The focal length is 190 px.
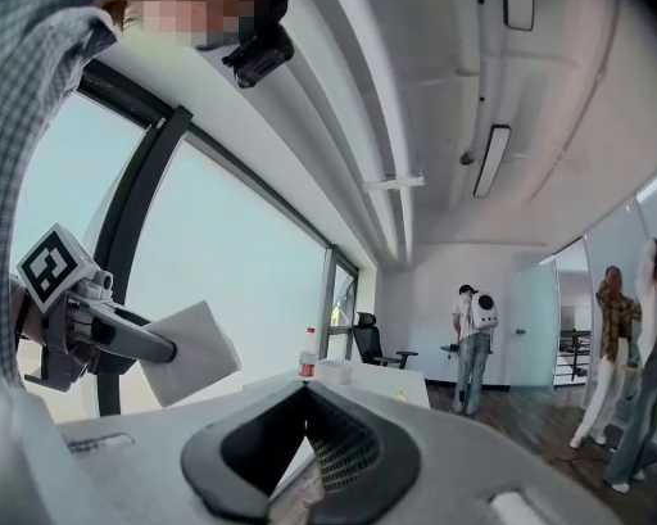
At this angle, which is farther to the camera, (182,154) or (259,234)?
(259,234)

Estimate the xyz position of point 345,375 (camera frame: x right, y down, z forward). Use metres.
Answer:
(0.082, 0.475, 0.741)

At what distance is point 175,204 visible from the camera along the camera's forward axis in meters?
0.68

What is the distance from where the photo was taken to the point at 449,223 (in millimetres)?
3421

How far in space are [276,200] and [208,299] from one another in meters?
0.74

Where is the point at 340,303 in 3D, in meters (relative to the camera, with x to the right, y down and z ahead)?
(0.182, 0.595, 2.776)

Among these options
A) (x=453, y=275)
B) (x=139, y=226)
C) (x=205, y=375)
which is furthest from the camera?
(x=453, y=275)

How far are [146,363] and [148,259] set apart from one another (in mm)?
683

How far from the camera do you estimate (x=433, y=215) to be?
11.750ft

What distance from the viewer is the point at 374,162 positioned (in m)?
1.17

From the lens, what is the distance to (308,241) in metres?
1.73

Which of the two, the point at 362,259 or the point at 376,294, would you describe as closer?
the point at 362,259

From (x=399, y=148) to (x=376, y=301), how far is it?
2.20m

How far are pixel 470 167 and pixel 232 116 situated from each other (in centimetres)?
318.4

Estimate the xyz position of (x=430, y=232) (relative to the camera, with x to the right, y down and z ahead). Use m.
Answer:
(1.933, -0.580, 3.526)

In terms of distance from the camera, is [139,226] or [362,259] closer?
[139,226]

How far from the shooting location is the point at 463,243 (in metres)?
3.23

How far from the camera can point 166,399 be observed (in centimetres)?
13.0

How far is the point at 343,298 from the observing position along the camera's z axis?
278.3 cm

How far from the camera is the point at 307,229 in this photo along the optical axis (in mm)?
1586

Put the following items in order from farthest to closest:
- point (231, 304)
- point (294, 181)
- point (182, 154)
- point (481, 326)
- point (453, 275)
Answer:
point (453, 275) → point (481, 326) → point (294, 181) → point (231, 304) → point (182, 154)

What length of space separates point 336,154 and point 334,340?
6.501ft

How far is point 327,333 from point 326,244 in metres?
0.88
